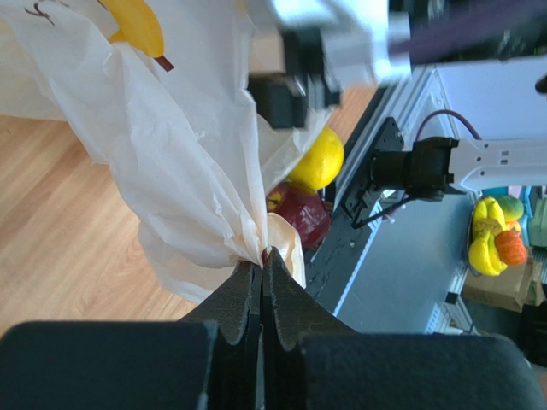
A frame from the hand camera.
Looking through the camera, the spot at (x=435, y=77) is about 30.2 inches away.
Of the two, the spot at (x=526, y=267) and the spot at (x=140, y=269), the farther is the spot at (x=526, y=267).
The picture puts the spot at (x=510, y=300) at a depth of 117.2 inches.
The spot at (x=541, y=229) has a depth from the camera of 145.2 inches.
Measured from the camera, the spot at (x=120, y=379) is 1.2 inches away.
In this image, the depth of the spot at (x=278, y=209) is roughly 15.8 inches.
